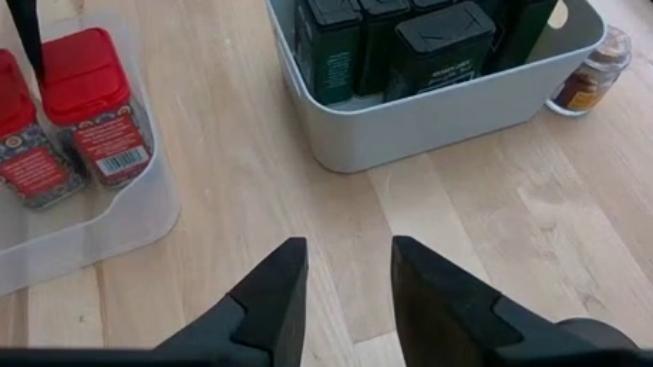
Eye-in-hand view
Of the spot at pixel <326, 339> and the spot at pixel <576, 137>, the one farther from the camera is the spot at pixel <576, 137>.
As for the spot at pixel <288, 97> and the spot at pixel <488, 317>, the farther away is the spot at pixel <288, 97>.
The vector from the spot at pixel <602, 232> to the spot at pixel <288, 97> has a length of twenty-four centimetres.
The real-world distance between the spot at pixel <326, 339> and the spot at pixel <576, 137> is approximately twenty-three centimetres.
